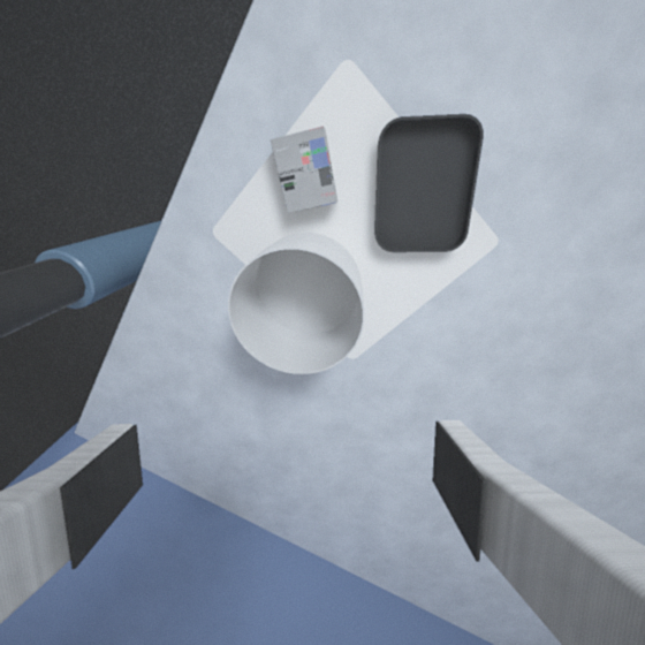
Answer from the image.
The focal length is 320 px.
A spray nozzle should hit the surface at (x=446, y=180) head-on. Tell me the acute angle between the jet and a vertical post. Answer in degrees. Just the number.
0
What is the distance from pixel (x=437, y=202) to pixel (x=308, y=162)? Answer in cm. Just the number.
16
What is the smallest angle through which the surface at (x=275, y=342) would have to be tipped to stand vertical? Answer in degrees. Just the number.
1
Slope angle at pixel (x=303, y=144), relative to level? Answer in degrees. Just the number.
0
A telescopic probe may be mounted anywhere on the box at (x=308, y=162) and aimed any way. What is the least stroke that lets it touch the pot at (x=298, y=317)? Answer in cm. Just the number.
3
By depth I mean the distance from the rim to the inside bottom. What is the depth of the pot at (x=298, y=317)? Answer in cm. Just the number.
10
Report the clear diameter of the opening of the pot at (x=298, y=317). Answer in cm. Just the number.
15
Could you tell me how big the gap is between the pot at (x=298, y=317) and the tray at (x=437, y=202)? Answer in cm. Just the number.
4
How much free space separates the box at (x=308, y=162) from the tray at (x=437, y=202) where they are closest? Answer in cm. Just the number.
5
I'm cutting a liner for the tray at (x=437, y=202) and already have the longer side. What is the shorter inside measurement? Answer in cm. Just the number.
11
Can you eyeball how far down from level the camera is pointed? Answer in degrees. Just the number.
64
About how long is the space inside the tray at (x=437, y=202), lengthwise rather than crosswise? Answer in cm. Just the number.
14
